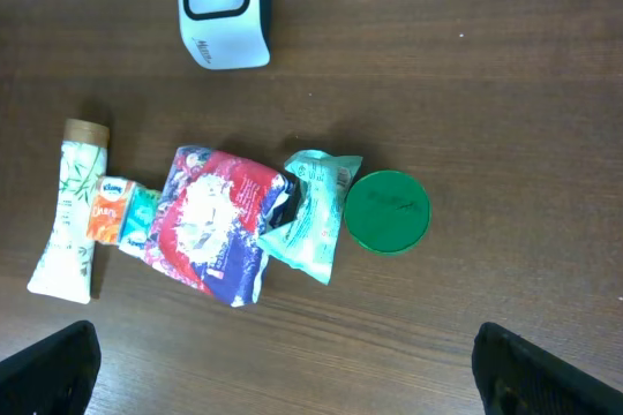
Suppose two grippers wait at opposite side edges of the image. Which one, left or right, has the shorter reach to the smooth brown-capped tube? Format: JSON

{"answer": "left"}

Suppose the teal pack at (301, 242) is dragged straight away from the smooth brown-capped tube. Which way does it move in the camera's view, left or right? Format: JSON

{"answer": "right"}

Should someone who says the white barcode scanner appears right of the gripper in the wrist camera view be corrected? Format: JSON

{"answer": "yes"}

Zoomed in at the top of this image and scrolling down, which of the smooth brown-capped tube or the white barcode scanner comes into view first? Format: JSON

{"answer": "the white barcode scanner"}

